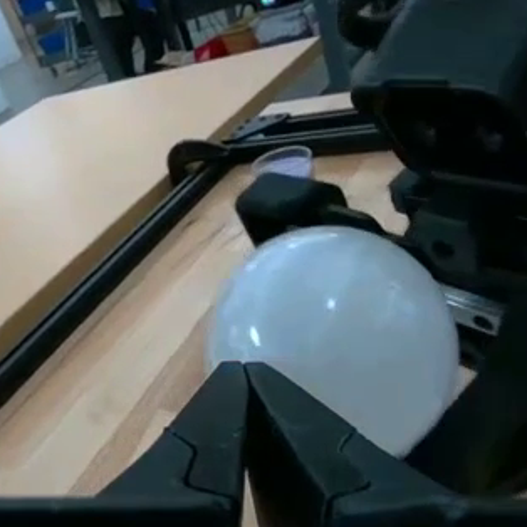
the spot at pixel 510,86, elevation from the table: 17.4cm
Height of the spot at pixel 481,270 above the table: 11.1cm
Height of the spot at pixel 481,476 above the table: 10.0cm
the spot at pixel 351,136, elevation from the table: 1.8cm
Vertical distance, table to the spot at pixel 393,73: 17.8cm
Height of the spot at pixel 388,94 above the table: 17.3cm
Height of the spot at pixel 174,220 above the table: 0.0cm
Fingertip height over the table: 14.8cm
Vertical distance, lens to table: 22.5cm
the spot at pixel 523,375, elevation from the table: 11.2cm
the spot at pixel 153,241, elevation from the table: 0.0cm
